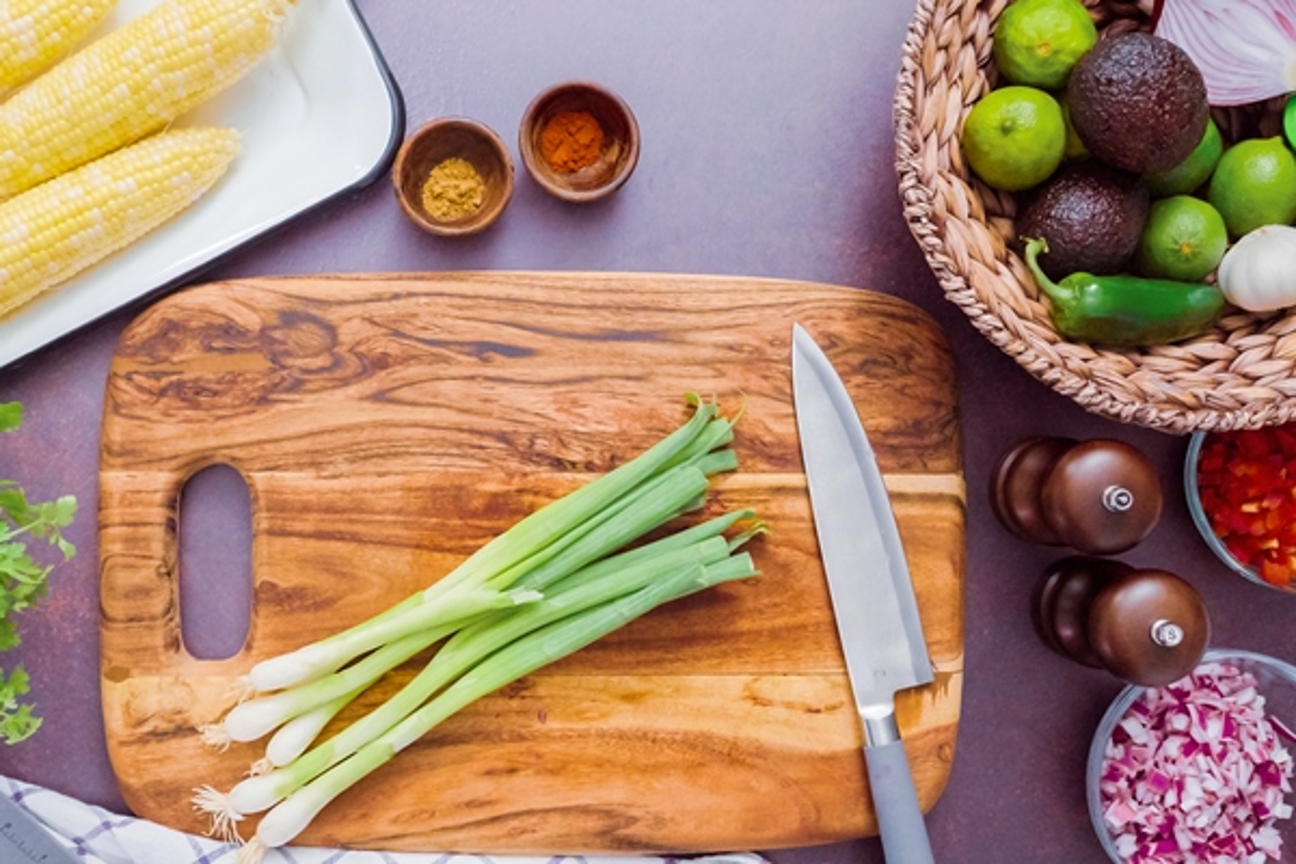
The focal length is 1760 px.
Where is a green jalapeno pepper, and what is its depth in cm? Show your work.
Location: (1124, 305)
Edges: (1040, 288), (1215, 320)
Apparent span = sqrt((1215 - 1040)^2 + (320 - 288)^2) = 178 px
Actual span ≈ 8.6 cm
Distance from the camera = focal length * actual span / apparent span = 1760 * 8.6 / 178 = 85.0 cm
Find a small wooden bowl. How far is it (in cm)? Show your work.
Location: (612, 141)
Edges: (541, 93), (621, 186)
Apparent span = sqrt((621 - 541)^2 + (186 - 93)^2) = 123 px
Actual span ≈ 6.4 cm
Distance from the camera = focal length * actual span / apparent span = 1760 * 6.4 / 123 = 91.6 cm
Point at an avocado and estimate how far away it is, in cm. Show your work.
Location: (1139, 102)
Edges: (1089, 52), (1189, 152)
Apparent span = sqrt((1189 - 1089)^2 + (152 - 52)^2) = 141 px
Actual span ≈ 6.5 cm
Distance from the camera = focal length * actual span / apparent span = 1760 * 6.5 / 141 = 81.1 cm
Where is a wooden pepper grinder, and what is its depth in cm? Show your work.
Location: (1076, 493)
Edges: (992, 484), (1161, 504)
Apparent span = sqrt((1161 - 992)^2 + (504 - 484)^2) = 170 px
Actual span ≈ 8.3 cm
Distance from the camera = focal length * actual span / apparent span = 1760 * 8.3 / 170 = 85.9 cm
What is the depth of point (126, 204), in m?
0.895
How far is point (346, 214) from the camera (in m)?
0.948
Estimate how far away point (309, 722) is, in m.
0.884
